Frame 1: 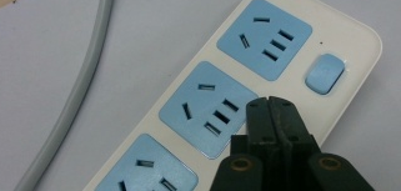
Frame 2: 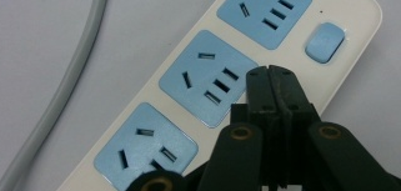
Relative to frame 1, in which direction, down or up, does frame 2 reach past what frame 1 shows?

down

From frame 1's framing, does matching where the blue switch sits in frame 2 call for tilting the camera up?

no

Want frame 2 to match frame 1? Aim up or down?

up

